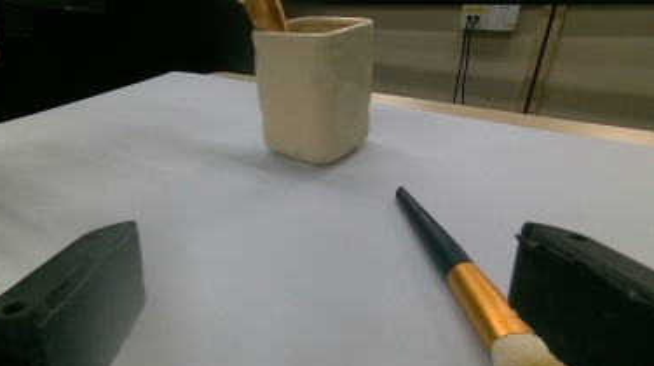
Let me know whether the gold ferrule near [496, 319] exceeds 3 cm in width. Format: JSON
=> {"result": false}
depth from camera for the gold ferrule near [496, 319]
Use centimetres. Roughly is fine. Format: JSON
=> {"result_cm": 17}
